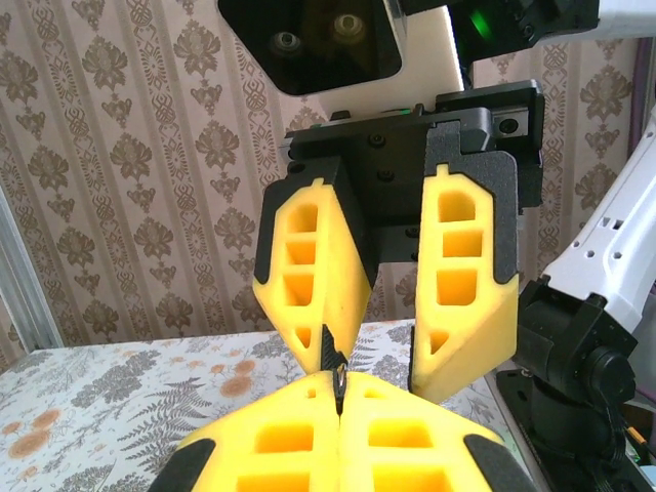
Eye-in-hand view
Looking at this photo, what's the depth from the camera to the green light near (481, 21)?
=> approx. 198 mm
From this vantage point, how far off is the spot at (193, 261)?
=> approx. 669 mm
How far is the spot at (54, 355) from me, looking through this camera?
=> approx. 651 mm
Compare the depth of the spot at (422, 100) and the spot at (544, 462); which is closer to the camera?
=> the spot at (422, 100)
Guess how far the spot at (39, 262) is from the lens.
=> approx. 689 mm
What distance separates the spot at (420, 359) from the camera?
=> approx. 100 mm
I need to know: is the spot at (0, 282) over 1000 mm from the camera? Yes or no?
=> no
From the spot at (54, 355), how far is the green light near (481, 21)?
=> approx. 756 mm
